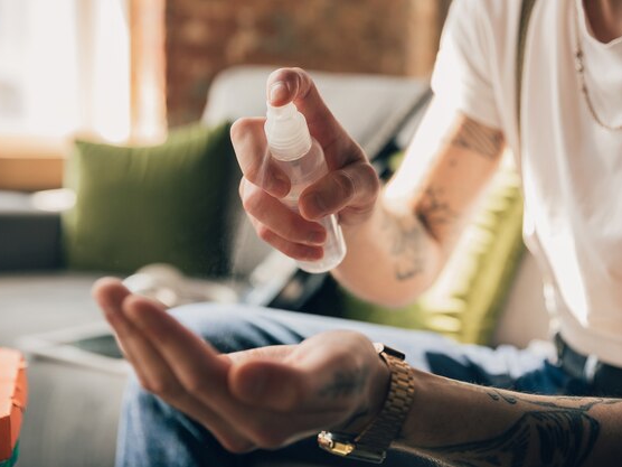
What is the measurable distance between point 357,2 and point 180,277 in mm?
1750

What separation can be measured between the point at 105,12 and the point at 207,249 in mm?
1400

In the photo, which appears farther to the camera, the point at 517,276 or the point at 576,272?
the point at 517,276

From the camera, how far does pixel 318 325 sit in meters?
0.80

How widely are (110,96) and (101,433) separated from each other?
1844 millimetres

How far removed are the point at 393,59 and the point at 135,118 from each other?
108cm

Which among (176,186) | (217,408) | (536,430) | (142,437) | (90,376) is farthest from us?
(176,186)

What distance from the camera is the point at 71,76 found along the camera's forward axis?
8.94ft

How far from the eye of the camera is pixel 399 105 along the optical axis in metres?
1.44

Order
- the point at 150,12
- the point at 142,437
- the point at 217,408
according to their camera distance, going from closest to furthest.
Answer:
the point at 217,408 → the point at 142,437 → the point at 150,12

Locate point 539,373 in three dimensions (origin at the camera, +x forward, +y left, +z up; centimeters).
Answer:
(86, -26, -16)

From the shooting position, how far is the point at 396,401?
530 millimetres

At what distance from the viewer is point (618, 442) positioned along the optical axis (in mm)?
595

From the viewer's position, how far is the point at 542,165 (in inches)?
33.5

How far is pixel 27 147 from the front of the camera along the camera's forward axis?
2.52m

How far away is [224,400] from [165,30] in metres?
2.22

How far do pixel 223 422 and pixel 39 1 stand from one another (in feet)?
8.42

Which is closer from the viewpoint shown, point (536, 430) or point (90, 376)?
point (536, 430)

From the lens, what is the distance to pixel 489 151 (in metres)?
0.95

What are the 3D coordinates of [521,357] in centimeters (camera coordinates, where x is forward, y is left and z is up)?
(89, -25, -15)

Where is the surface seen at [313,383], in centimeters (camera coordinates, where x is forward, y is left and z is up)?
(45, 0, -9)

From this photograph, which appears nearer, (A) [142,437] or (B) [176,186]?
(A) [142,437]

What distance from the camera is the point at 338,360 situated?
478 mm
